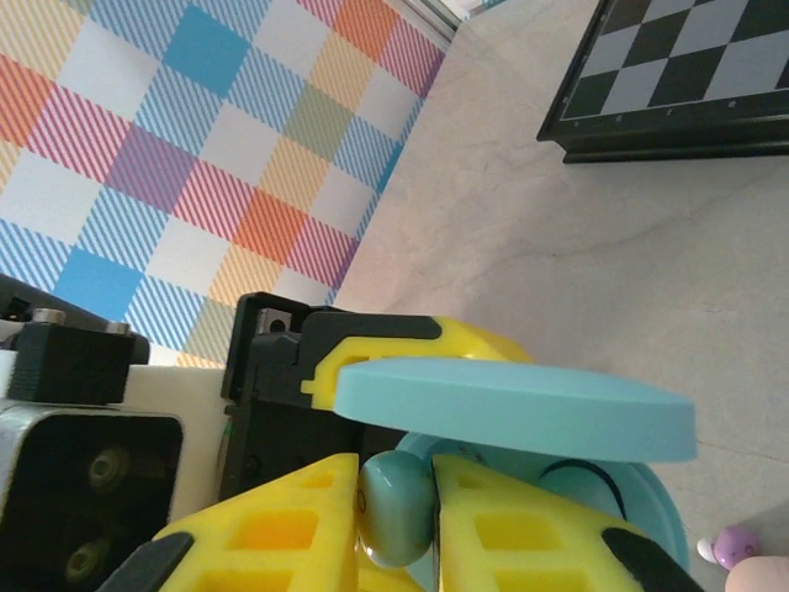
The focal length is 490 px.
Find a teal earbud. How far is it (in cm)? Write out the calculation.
Position in the image: (397, 524)
Endpoints: (398, 452), (398, 566)
Span in pixels = 566 - 452 = 114 px
True span ≈ 1.9 cm
Depth = focal length · true span / span in pixels = 490 · 1.9 / 114 = 8.2 cm
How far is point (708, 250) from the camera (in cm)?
31.3
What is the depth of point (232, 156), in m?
0.682
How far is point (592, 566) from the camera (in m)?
0.056
